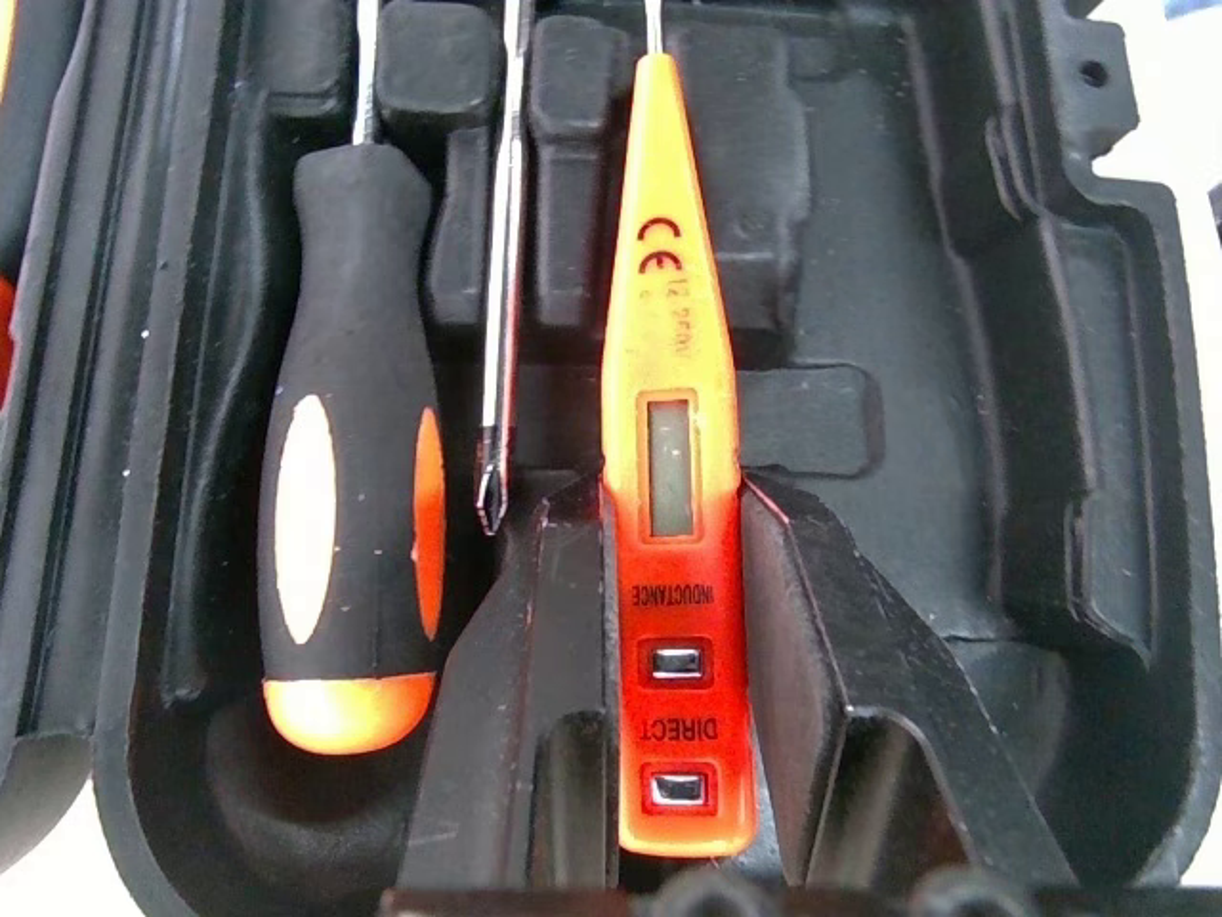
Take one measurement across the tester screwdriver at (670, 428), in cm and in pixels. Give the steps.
Actual size ≈ 1.6 cm
Edge pixels: (603, 432), (736, 426)
Size in pixels = √((736 − 603)² + (432 − 426)²) = 133 px
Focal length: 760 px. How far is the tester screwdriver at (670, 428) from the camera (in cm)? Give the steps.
Depth = focal length × actual size ÷ size in pixels = 760 × 1.6 ÷ 133 = 9.1 cm
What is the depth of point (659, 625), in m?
0.087
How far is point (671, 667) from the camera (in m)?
0.087
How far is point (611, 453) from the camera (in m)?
0.091
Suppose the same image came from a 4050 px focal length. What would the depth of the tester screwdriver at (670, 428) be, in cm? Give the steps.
Depth = focal length × actual size ÷ size in pixels = 4050 × 1.6 ÷ 133 = 48.7 cm
